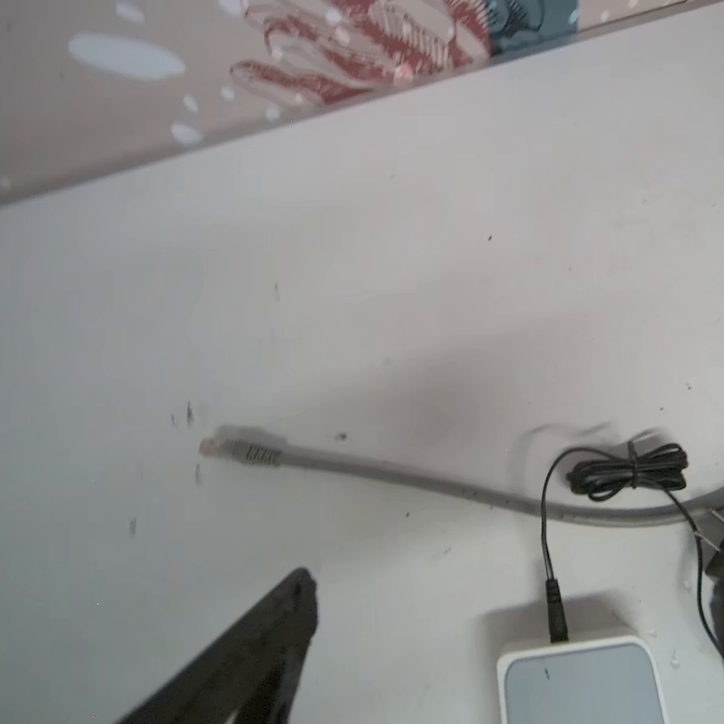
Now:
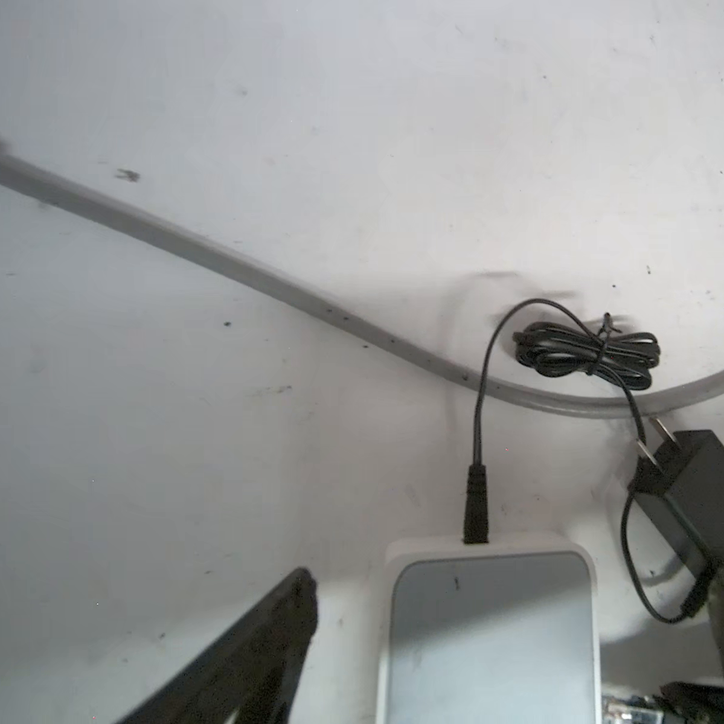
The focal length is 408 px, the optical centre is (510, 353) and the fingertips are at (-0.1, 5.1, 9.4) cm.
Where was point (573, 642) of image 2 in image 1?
[646, 715]
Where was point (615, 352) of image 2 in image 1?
[646, 468]
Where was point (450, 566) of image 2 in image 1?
[541, 661]
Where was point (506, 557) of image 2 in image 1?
[582, 651]
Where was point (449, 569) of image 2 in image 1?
[540, 663]
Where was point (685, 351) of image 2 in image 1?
out of view
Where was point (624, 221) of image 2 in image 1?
[655, 353]
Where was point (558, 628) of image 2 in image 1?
[640, 705]
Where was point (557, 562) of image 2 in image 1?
[622, 652]
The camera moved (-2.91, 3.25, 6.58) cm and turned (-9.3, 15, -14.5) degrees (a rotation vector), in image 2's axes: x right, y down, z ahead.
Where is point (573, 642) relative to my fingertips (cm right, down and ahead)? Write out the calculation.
Match in image 1: (646, 715)
Lens distortion: small, but non-square pixels can throw off triangulation
Depth ≈ 13.4 cm
Right of the camera ≈ 2.1 cm
Down from the camera ≈ 8.9 cm
Offset = (right, down, depth) - fingertips = (2.1, 8.9, 13.4) - (-0.1, 5.1, 9.4) = (2.2, 3.8, 4.0) cm
Is that point where the fingertips would close? no
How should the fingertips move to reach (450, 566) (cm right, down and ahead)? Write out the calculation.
Match in image 1: (541, 661)
Lens distortion: small, but non-square pixels can throw off triangulation
Depth ≈ 12.7 cm
Right of the camera ≈ -1.9 cm
Down from the camera ≈ 6.2 cm
Offset = (right, down, depth) - fingertips = (-1.9, 6.2, 12.7) - (-0.1, 5.1, 9.4) = (-1.8, 1.1, 3.3) cm
Is that point where the fingertips would close? no
